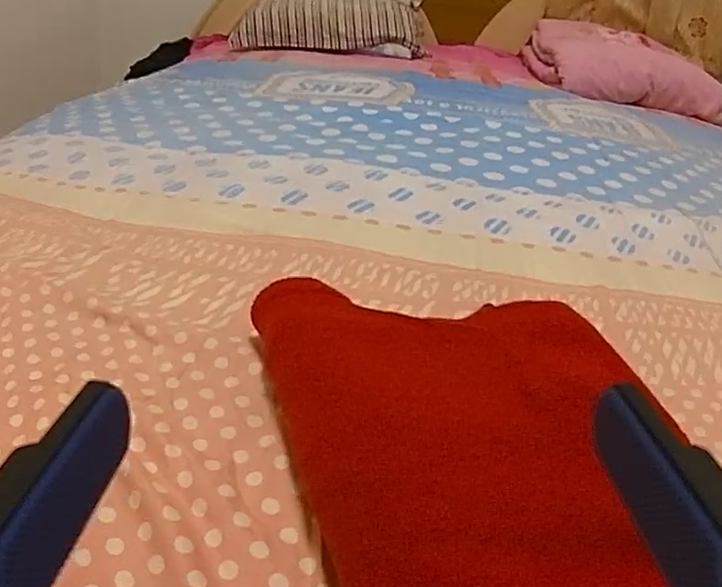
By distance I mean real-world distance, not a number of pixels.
| the spot at <483, 431> / the spot at <327, 169> distance | 18.5 in. |
| nearer the camera, the spot at <487, 527> or the spot at <483, 431> | The spot at <487, 527>. |
| camera range to the spot at <275, 261> | 19.3 in. |
| depth of the spot at <220, 583> | 9.1 in. |
